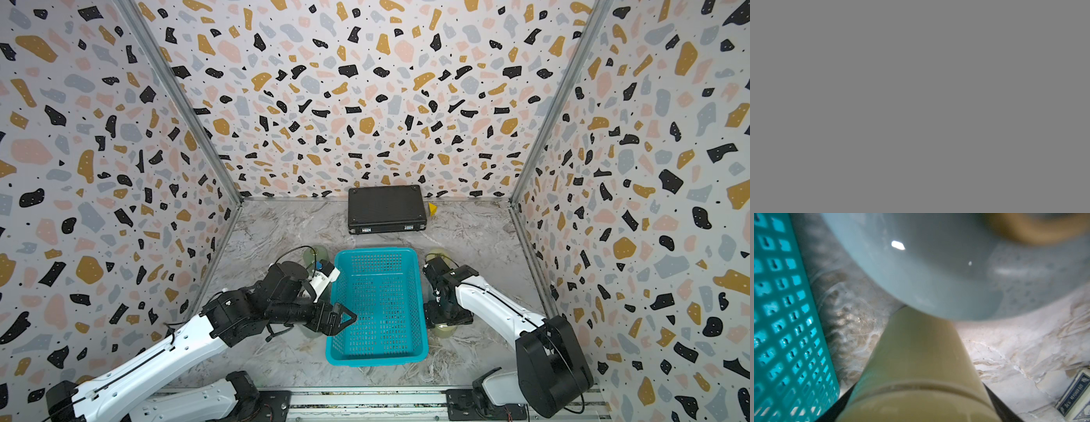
Operator: What's the straight distance from the spot at (x=789, y=221) over to the spot at (x=822, y=355), in centimetres? Digits only.
Robot: 11.0
Operator: Quick one: depth of the spot at (x=802, y=345), in centimetres? Digits only.
Robot: 9.8
Operator: So which is further, the spot at (x=1031, y=322) or the spot at (x=813, y=258)?
Robot: spot at (x=1031, y=322)
Operator: How far away from the viewer does the spot at (x=822, y=355) sit, in centimetres? Digits only.
Robot: 12.2
Operator: For this image, determine the depth of the spot at (x=844, y=260). Use centimetres. Digits only.
Robot: 10.1
